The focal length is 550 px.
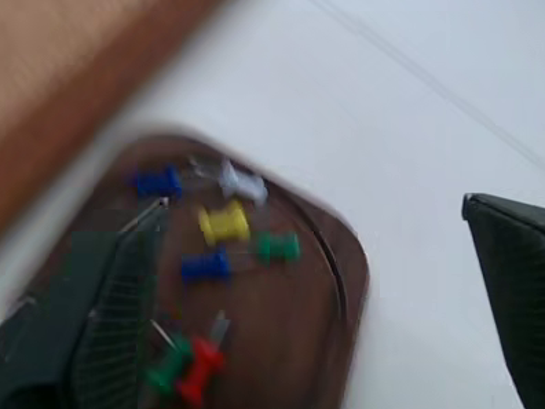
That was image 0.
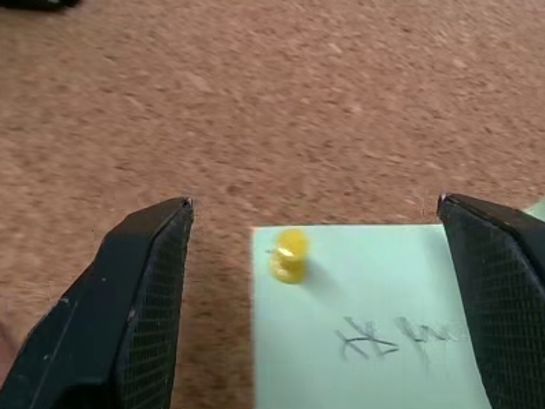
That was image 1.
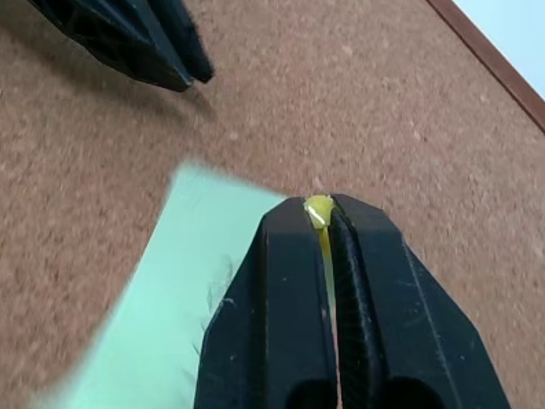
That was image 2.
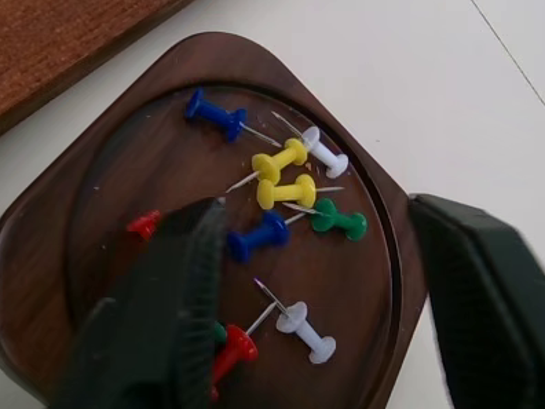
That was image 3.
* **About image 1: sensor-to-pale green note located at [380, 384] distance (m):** 0.11
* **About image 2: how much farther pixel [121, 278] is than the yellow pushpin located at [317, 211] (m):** 0.06
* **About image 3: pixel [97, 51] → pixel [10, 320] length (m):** 0.05
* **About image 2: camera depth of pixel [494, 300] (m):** 0.20
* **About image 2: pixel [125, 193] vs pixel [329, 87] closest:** pixel [125, 193]
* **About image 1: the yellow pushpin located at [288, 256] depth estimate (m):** 0.11
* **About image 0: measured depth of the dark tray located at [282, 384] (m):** 0.16
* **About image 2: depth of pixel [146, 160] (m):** 0.18
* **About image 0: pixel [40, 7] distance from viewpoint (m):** 0.17
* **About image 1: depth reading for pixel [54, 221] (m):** 0.12
